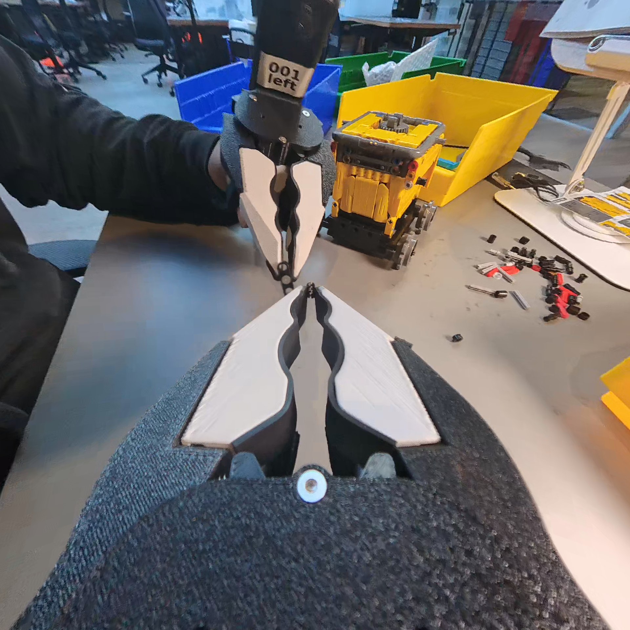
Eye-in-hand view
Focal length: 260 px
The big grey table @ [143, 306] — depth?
0.249 m.
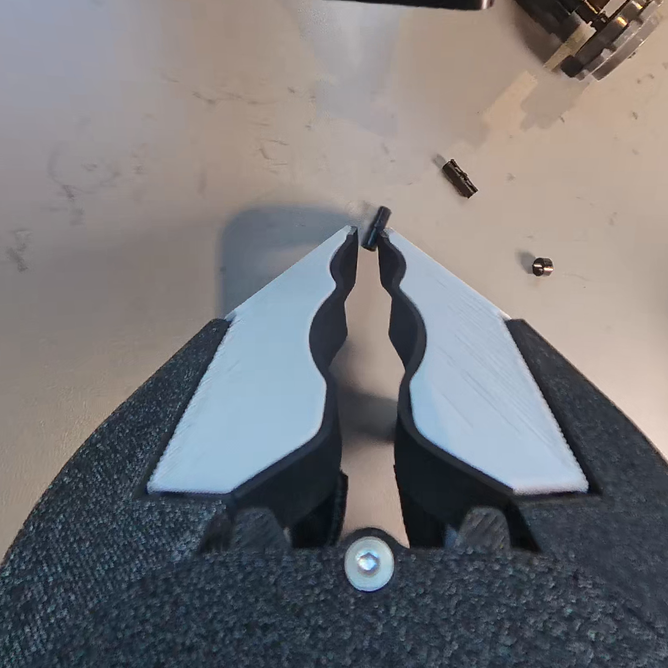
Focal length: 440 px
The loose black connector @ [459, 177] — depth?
0.158 m.
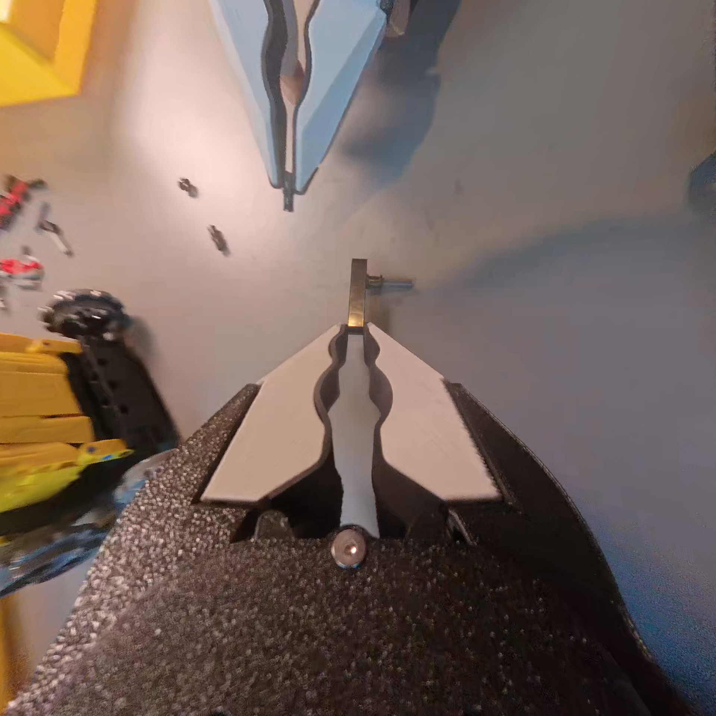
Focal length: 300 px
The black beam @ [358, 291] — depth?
0.150 m.
